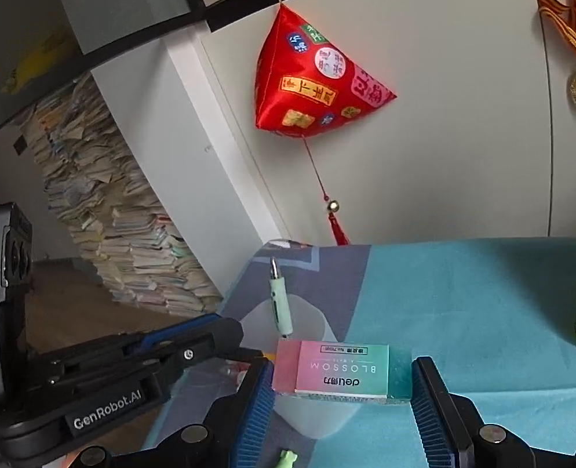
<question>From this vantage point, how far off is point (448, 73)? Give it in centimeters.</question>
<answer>42.7 cm or so.</answer>
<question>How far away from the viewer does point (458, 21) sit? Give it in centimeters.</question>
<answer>That's 37.4 cm.</answer>
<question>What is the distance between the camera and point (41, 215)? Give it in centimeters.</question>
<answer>About 237.9 cm.</answer>
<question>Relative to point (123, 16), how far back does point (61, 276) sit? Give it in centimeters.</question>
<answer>Point (61, 276) is 197.8 cm farther back.</answer>
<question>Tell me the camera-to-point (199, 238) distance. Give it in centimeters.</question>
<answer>81.2 cm, roughly.</answer>
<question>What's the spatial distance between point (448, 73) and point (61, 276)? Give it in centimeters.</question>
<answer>approx 286.7 cm</answer>
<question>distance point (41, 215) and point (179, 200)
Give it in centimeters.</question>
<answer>Estimated: 240.2 cm.</answer>
